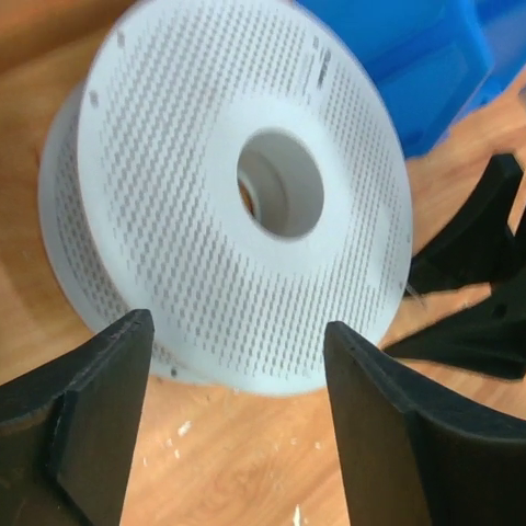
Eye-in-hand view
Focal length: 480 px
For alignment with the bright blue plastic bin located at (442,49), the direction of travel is right.
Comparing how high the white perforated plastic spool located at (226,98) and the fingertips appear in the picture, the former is higher.
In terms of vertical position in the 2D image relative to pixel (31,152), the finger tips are further down.
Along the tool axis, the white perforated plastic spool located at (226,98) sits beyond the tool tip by 5 inches.
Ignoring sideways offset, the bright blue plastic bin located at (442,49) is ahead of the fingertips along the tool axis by 8 inches.
